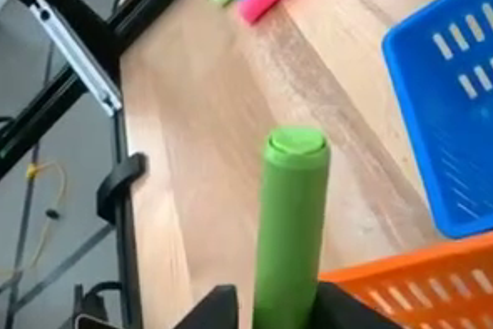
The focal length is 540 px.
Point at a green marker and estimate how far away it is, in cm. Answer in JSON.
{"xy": [289, 226], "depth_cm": 8.8}
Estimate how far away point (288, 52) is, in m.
0.392
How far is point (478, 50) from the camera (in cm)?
23.1
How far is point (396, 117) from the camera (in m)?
0.289
